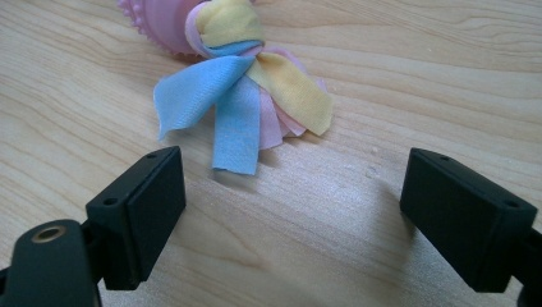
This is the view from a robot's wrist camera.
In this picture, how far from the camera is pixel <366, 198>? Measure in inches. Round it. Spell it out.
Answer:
Four inches
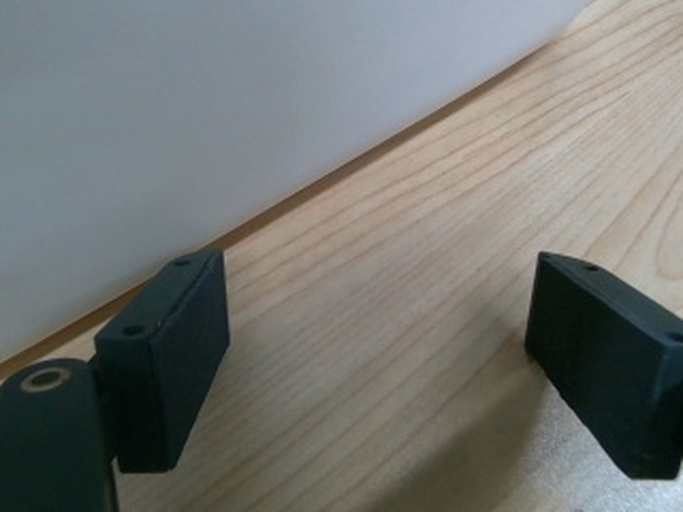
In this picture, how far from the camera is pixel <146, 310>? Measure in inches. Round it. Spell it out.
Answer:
Three inches
